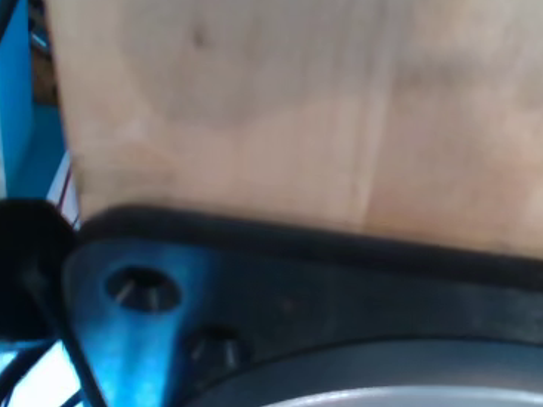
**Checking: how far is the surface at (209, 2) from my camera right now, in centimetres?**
10.1

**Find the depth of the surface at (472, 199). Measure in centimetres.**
12.0

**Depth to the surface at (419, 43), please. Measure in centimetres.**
10.2

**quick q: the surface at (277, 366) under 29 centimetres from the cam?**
yes

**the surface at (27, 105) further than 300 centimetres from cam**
no

